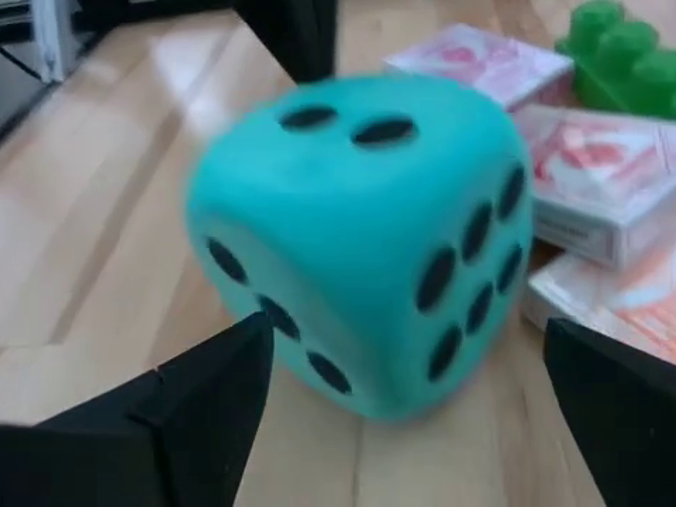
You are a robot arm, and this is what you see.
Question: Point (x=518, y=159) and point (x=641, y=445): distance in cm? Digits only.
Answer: 7.7

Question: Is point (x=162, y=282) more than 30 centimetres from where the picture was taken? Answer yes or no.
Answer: No.

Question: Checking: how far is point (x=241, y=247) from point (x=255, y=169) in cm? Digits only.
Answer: 2.0

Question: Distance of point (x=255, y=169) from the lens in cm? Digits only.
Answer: 11.5

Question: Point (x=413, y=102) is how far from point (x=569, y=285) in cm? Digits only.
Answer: 8.2

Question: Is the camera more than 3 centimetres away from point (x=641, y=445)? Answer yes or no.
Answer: Yes.

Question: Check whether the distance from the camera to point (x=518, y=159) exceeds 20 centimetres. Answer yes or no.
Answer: No.

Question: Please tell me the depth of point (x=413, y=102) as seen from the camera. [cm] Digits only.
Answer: 12.5

